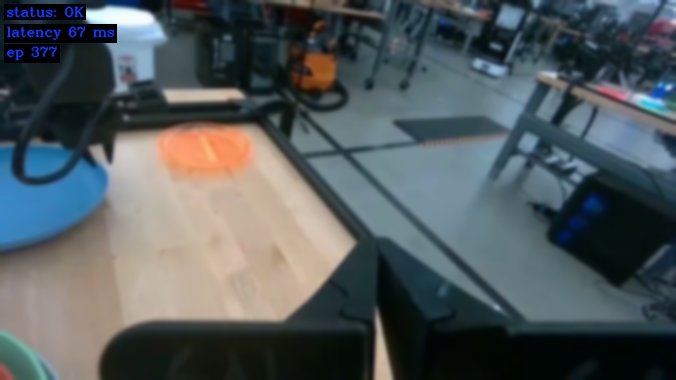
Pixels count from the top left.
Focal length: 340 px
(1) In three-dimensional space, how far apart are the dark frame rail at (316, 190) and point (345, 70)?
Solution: 3.39 m
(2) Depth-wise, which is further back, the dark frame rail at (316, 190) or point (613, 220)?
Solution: point (613, 220)
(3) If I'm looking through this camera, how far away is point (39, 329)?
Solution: 0.30 m
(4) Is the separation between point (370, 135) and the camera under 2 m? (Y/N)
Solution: N
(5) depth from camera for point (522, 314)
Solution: 1.47 m
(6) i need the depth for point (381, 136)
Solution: 2.56 m
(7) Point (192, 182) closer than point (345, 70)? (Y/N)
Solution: Y
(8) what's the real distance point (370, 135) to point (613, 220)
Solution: 1.53 m
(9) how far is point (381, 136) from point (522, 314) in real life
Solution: 1.52 m
